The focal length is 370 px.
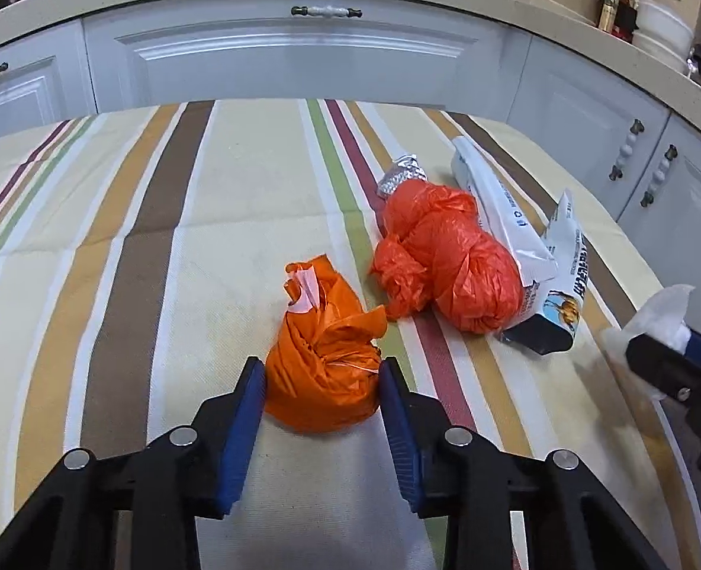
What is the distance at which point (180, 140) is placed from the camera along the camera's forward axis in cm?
26.3

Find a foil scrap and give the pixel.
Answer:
(401, 174)

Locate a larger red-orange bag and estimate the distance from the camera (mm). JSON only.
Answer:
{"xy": [446, 266], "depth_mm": 147}

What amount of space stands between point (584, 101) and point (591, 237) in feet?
1.494

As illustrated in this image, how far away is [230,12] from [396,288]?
0.531 meters

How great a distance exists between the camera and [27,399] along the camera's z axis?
106mm

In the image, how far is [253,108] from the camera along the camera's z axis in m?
0.320

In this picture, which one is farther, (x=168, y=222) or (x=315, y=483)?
(x=168, y=222)

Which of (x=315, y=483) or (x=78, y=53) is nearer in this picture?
(x=315, y=483)

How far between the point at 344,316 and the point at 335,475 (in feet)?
0.188

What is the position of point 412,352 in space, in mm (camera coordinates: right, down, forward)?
(27, 29, 156)

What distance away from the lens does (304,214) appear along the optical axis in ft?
0.692

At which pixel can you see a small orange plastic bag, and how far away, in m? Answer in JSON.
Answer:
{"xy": [325, 362], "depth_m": 0.117}

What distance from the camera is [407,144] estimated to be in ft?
0.974

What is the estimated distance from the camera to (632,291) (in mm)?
208

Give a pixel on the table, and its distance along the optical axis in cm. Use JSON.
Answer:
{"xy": [26, 227], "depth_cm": 17.4}

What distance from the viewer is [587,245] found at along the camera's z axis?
235 mm

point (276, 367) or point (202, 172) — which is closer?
point (276, 367)

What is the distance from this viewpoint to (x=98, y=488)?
0.057m

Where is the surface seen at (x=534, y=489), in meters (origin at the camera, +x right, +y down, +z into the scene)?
(0.043, 0.046, 0.067)

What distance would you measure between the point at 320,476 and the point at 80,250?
0.580ft
